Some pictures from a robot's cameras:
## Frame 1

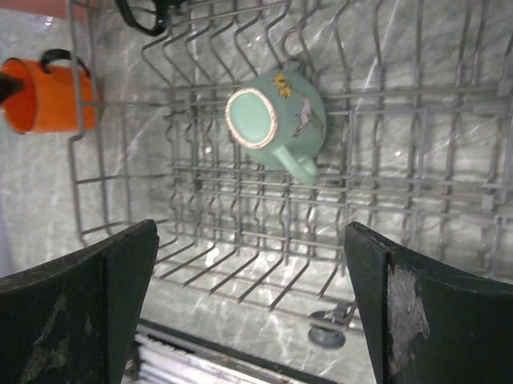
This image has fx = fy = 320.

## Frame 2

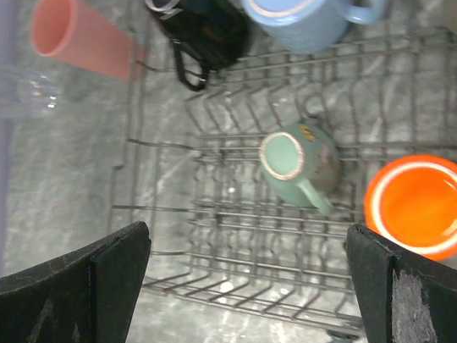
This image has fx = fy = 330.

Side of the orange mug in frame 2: right.
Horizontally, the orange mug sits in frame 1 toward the left.
